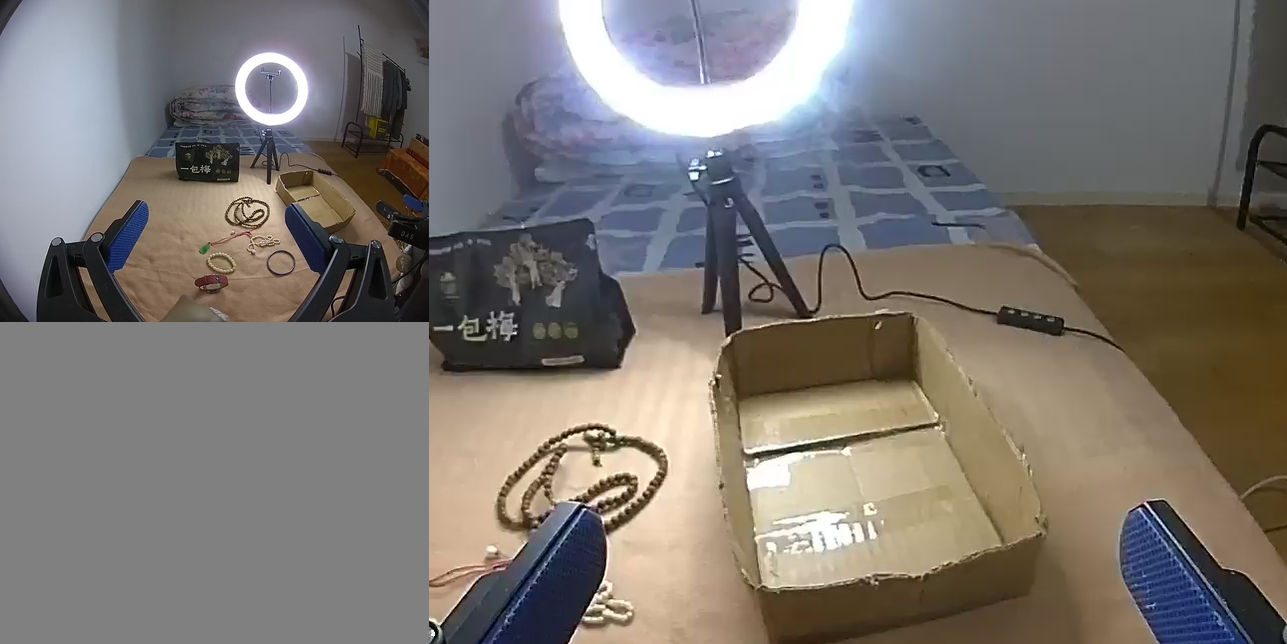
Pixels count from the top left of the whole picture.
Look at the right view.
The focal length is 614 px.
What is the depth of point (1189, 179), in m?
1.91
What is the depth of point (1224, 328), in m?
1.23
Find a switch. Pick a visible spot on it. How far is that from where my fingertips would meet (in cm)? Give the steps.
Where the fingertips would meet: at (868, 495), depth ~ 12.9 cm
Switch: at (1031, 319), depth ~ 60.6 cm
Ahead = object depth - fingertip depth = 60.6 - 12.9 = 47.7 cm
Right of the fingertips ~ 16.9 cm
Down from the fingertips ~ -4.4 cm
Straight-line distance = sqrt(ahead**2 + right**2 + down**2) = sqrt(47.7**2 + 16.9**2 + (-4.4)**2) = 50.8 cm
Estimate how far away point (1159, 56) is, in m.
1.68
